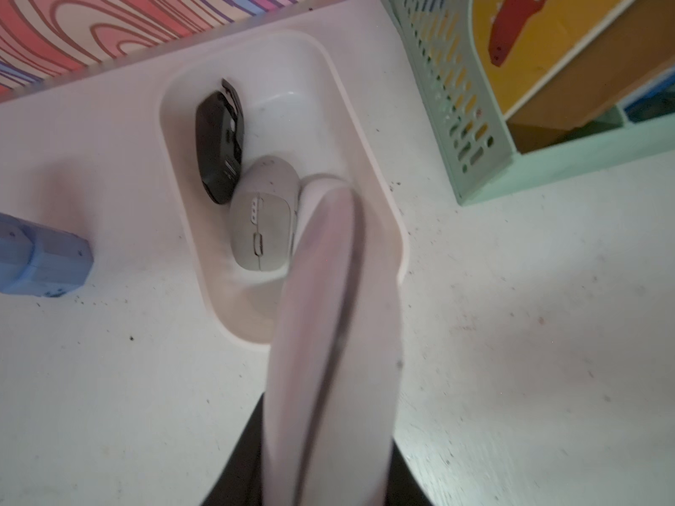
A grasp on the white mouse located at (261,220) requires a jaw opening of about 6.2 centimetres.
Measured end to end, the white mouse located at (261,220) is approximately 10.1 centimetres.
